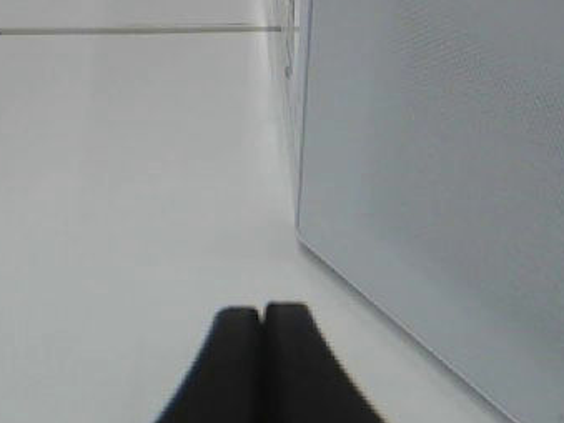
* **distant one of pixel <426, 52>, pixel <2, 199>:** Pixel <2, 199>
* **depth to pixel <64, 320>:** 45.4 cm
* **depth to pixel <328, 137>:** 41.3 cm
